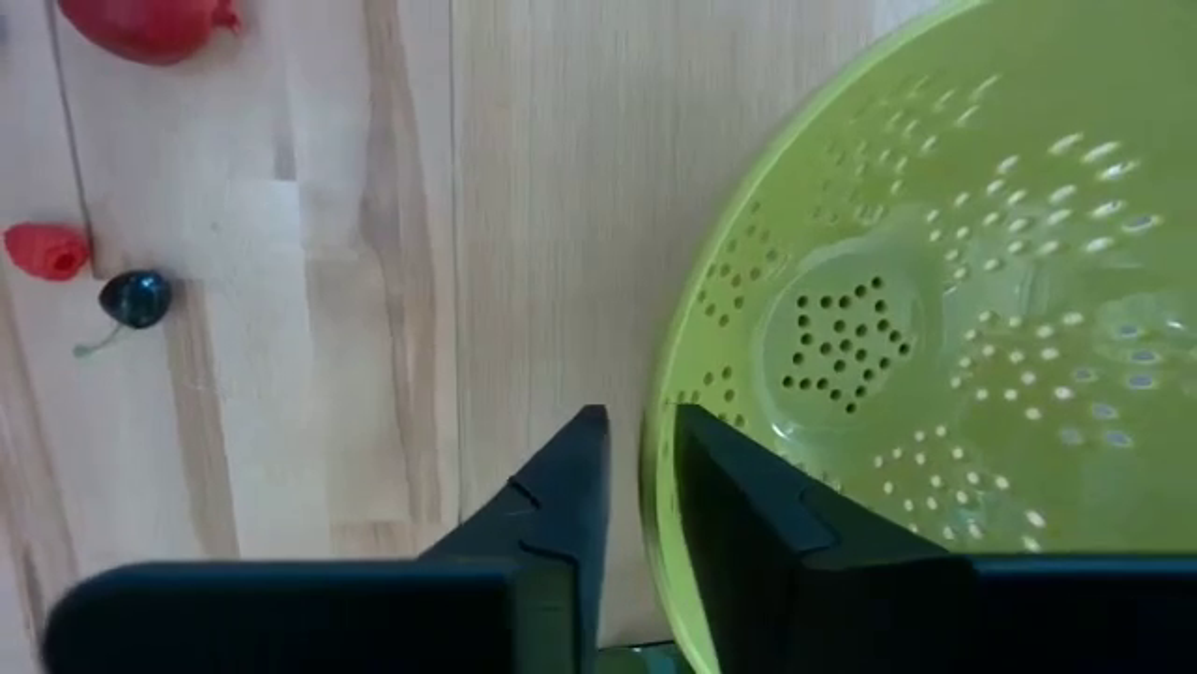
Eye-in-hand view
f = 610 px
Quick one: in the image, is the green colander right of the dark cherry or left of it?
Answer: right
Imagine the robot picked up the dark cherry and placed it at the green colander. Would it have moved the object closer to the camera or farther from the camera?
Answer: closer
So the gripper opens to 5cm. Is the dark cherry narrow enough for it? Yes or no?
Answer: yes
